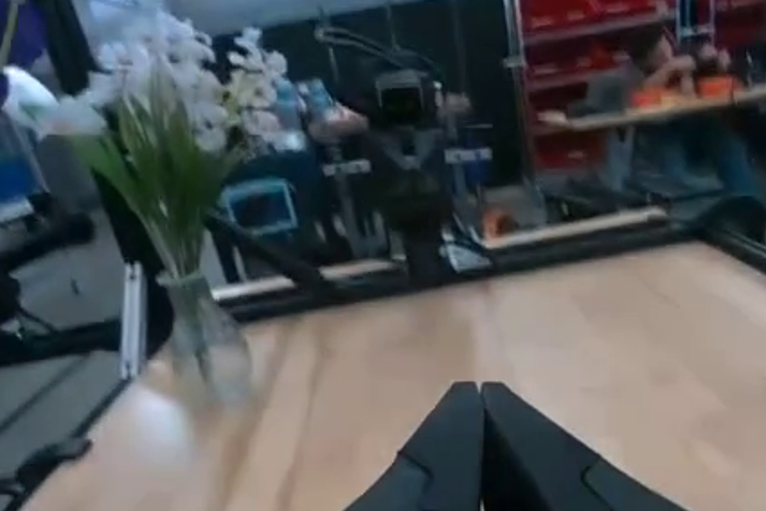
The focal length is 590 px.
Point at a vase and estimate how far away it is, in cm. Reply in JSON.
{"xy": [211, 357], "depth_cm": 55.3}
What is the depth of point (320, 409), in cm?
53.2
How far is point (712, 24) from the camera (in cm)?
370.1
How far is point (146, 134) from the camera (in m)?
0.47
